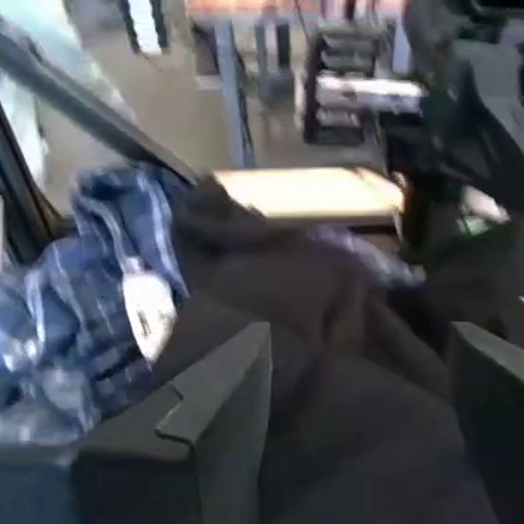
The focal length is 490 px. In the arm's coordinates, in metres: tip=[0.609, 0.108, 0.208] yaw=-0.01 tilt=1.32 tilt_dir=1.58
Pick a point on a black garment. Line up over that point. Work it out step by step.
Black garment: at (369, 474)
Going straight down, the gripper lands: below the image
Error right in the image ≈ 0.007 m
Error up in the image ≈ 0.027 m
Image right, in the arm's axes = (cos(yaw), sin(yaw)) = (cos(-0.01), sin(-0.01)) = (1.000, -0.010)
Image up, in the arm's axes = (-sin(yaw), cos(yaw)) = (0.010, 1.000)
Move = error right × image right + error up × image up = 0.007 × (1.000, -0.010) + 0.027 × (0.010, 1.000) = (0.007, 0.027) m
Goal = tip + move = (0.609, 0.108) + (0.007, 0.027) = (0.616, 0.135) m
Distance to move = √(0.007² + 0.027²) = 0.028 m
Lined up already (within 0.02 m)? 0.028 ≥ 0.02, so no
